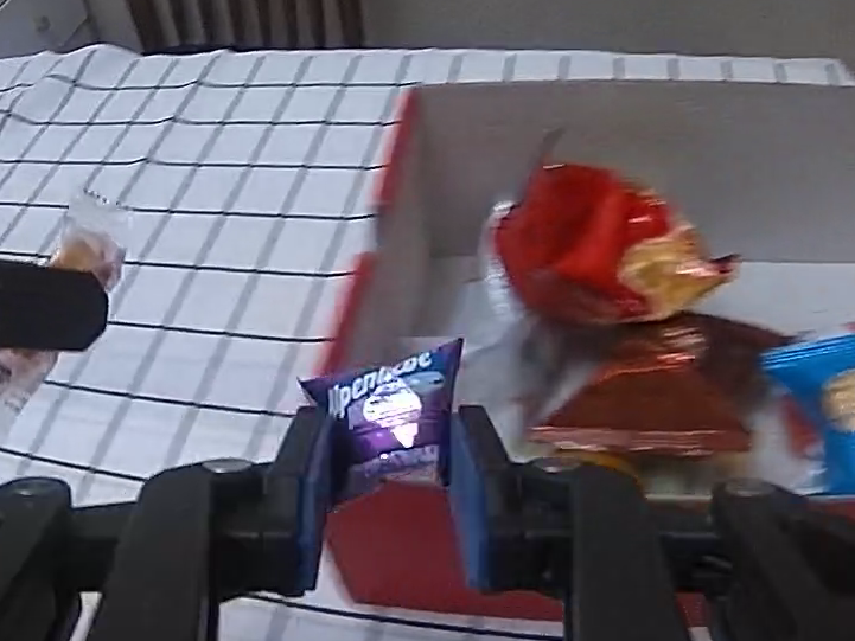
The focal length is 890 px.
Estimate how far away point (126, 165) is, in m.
0.575
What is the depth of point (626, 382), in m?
0.319
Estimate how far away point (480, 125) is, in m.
0.406
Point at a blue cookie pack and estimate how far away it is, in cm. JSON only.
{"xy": [387, 410], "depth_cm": 14.3}
